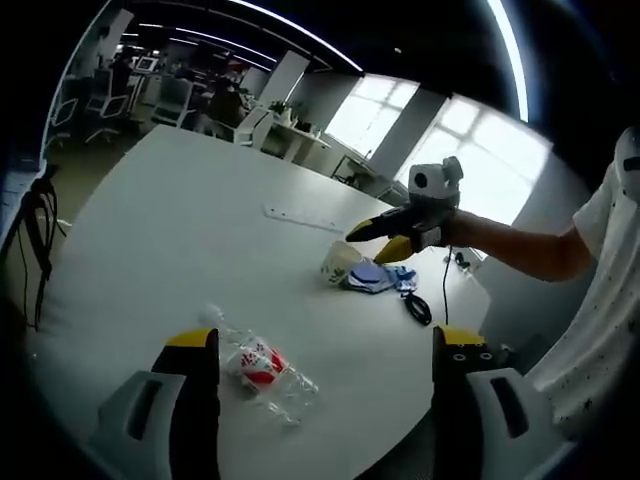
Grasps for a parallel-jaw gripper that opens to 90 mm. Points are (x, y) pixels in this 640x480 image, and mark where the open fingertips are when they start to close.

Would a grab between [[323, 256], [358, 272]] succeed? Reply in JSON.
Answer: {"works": true}

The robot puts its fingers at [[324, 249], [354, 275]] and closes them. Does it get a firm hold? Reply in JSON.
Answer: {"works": true}

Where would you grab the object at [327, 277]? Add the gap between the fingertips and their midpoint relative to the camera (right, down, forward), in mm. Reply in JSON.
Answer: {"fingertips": [[324, 248], [356, 274]], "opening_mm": 88, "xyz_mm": [30, 49, 441]}

